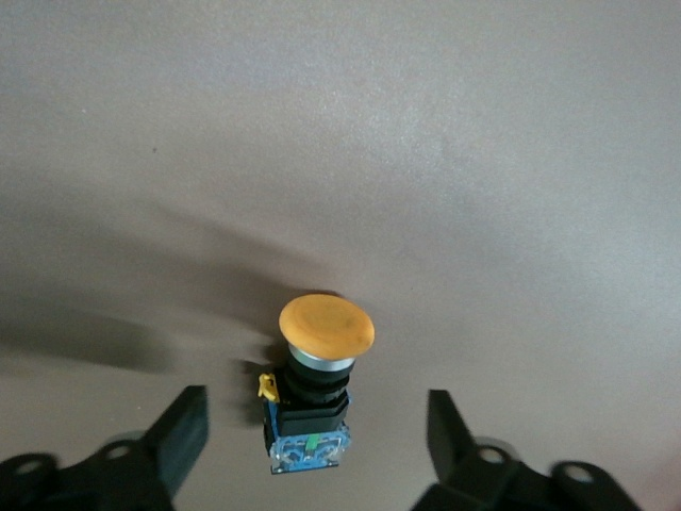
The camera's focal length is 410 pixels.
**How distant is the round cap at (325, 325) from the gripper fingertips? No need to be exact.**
4 cm

